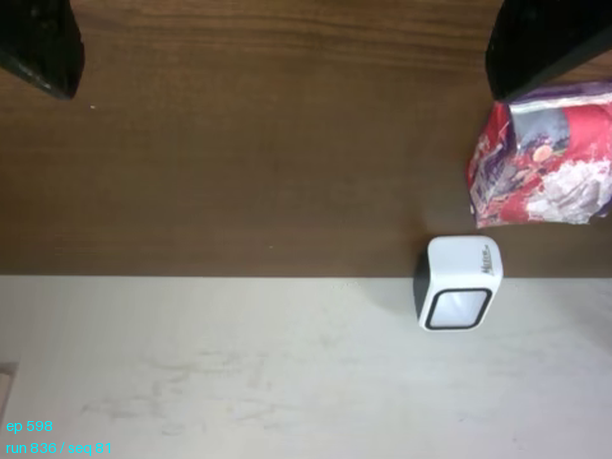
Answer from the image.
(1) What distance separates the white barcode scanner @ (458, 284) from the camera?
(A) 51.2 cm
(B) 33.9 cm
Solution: A
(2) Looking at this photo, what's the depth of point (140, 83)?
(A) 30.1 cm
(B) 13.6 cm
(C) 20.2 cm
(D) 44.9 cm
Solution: A
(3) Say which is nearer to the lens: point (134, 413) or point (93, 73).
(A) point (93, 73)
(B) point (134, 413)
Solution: A
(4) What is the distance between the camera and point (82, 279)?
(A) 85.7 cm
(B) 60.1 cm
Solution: B
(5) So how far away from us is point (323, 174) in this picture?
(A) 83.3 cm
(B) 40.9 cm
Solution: B
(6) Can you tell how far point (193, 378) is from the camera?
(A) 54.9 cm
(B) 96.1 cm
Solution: A
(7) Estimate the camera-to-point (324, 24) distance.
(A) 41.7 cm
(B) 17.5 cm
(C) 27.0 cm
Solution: C
